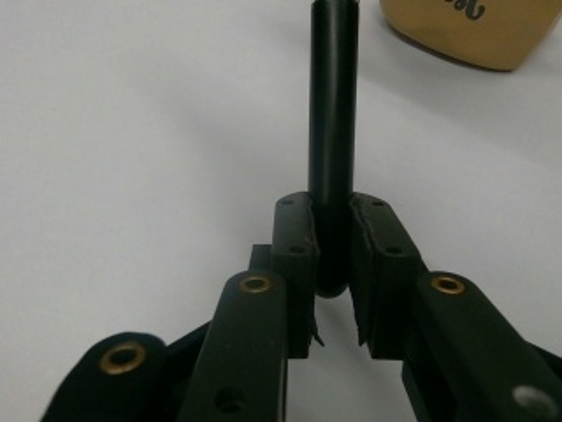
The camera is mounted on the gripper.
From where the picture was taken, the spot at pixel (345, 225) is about 9.2 centimetres away.
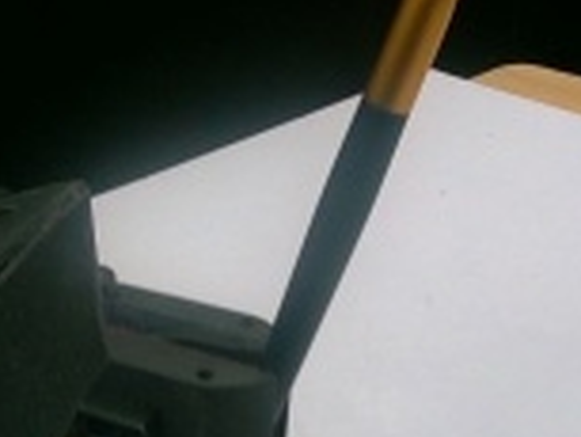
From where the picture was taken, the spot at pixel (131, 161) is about 124.6 centimetres away.
